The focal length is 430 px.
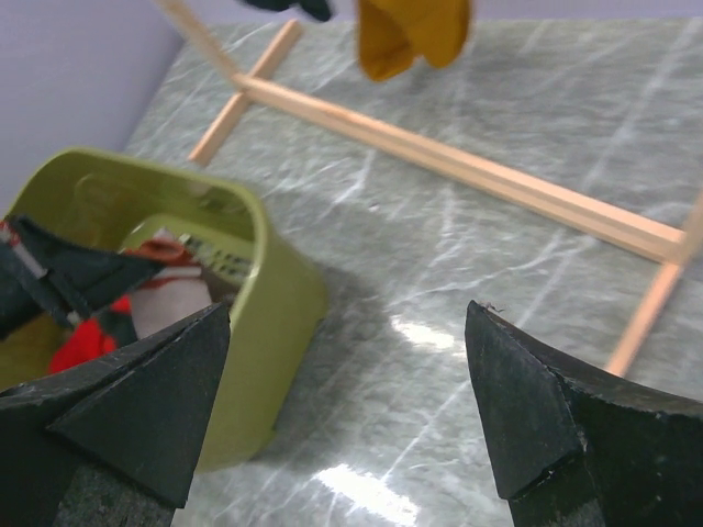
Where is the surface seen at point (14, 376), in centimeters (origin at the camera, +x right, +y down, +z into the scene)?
(-39.3, 13.1, 48.5)

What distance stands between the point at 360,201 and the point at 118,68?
55.4 cm

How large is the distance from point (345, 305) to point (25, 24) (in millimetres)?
642

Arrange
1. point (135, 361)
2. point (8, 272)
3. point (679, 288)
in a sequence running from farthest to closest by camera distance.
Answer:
point (679, 288) → point (8, 272) → point (135, 361)

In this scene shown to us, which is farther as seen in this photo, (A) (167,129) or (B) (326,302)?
(A) (167,129)

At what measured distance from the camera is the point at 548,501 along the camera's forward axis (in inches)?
3.27

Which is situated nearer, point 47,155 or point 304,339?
point 304,339

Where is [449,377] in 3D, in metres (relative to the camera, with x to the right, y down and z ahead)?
(0.087, 0.112, 0.416)

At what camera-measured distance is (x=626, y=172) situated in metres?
0.42

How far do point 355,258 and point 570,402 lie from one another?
43.0 centimetres

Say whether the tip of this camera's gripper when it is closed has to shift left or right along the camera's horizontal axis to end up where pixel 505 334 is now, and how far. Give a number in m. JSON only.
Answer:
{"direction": "right", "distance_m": 0.043}

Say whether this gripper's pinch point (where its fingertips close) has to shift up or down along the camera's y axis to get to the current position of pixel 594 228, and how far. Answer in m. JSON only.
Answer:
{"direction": "up", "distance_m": 0.049}

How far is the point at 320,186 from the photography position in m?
0.56

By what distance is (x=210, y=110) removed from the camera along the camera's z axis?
698mm

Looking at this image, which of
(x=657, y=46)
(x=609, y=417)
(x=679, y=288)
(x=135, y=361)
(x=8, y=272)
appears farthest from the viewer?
(x=657, y=46)

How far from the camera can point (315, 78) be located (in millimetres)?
633

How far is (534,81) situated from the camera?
0.50 meters

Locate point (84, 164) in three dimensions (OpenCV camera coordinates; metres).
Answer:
(-0.332, -0.117, 0.514)

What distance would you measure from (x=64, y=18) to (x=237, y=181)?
400 mm

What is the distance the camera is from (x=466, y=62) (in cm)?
54.2

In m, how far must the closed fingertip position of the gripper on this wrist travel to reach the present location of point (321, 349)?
0.34

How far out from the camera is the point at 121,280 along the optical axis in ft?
1.28

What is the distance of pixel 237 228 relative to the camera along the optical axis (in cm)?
50.9

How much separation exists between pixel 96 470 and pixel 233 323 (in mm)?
253

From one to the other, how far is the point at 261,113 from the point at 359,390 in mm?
436

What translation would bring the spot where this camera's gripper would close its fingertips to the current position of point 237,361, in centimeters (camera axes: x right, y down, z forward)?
(-9.2, 6.1, 19.4)

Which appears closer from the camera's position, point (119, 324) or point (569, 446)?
point (569, 446)
